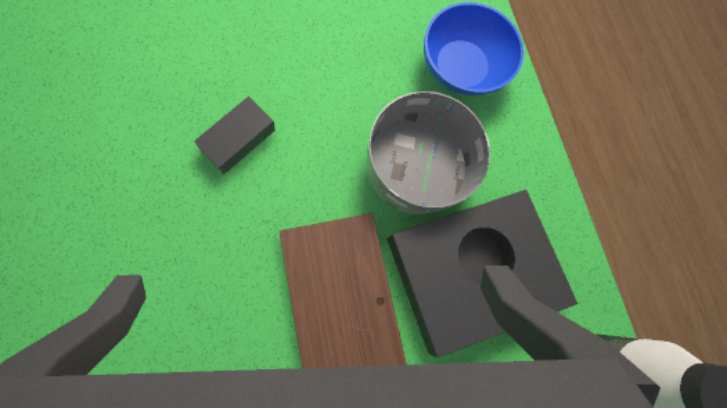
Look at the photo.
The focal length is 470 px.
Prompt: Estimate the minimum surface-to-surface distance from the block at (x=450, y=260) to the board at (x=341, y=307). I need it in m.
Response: 0.008 m.

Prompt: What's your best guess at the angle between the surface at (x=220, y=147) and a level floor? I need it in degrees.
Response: 0 degrees.

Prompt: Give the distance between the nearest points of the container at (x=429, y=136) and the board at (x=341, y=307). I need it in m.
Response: 0.014 m.

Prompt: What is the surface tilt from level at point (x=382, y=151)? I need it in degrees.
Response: 0 degrees.

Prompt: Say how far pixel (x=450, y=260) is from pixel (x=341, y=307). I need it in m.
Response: 0.088 m.

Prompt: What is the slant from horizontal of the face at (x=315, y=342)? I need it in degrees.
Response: 0 degrees.

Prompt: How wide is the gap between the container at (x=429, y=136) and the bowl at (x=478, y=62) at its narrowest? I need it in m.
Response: 0.019 m.

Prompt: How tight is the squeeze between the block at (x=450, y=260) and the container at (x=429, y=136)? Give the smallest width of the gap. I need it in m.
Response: 0.005 m.

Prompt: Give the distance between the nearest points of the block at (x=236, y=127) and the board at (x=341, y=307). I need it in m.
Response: 0.066 m.

